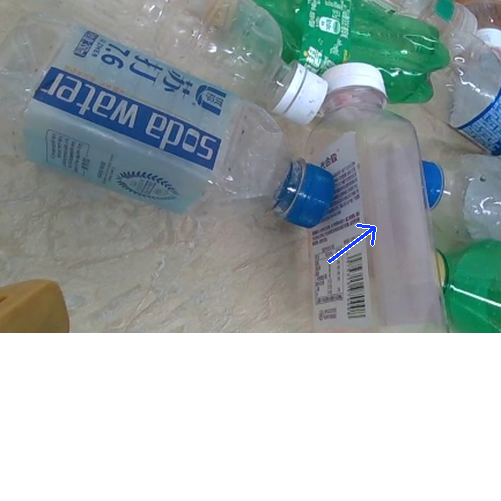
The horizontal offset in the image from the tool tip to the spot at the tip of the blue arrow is 4 cm to the right.
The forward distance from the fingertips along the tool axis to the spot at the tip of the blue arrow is 10 cm.
